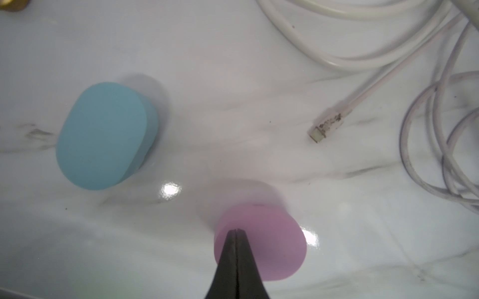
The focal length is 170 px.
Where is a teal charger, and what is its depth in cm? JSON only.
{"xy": [108, 132], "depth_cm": 9.3}
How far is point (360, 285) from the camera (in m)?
0.137
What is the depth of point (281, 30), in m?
0.112
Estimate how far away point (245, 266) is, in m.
0.067
